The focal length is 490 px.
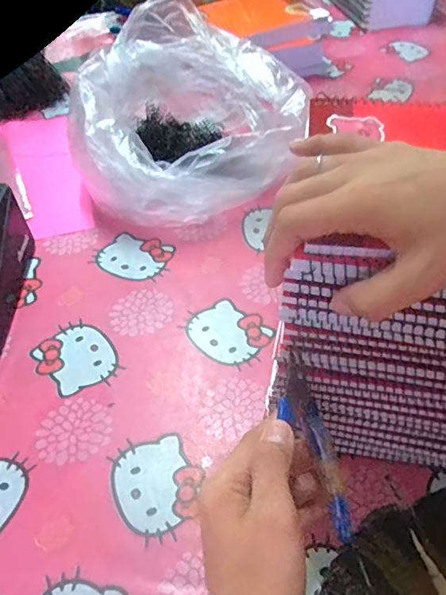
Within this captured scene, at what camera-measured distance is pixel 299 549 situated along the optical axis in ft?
0.817

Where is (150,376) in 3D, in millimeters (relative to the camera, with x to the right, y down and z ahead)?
(-72, 79, 495)

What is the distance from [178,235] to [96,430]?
26.6cm

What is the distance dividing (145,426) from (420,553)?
0.252 meters

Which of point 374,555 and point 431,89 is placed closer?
point 374,555

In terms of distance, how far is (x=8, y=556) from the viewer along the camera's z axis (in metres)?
0.394

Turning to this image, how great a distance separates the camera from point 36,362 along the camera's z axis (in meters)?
0.509

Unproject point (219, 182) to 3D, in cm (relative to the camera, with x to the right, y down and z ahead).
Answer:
(-0.4, -13.6, 58.8)

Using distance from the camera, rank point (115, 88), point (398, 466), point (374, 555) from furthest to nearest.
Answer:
point (115, 88)
point (398, 466)
point (374, 555)

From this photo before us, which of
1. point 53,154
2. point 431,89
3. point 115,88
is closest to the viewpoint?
point 115,88

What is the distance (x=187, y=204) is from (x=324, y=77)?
45.2cm

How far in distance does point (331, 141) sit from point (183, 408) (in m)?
0.283

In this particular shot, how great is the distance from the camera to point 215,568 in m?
0.260

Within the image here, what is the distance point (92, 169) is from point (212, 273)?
7.41 inches

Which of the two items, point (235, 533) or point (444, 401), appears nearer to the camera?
point (235, 533)

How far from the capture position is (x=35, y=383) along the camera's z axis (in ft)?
1.616

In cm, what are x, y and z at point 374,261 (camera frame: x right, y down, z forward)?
(8.2, -1.9, 26.5)

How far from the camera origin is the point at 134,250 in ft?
1.994

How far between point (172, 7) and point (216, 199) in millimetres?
276

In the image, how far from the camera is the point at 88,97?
599 mm

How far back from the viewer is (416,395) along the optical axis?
350mm

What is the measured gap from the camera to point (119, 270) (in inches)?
23.20

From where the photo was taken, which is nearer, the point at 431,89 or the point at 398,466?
the point at 398,466
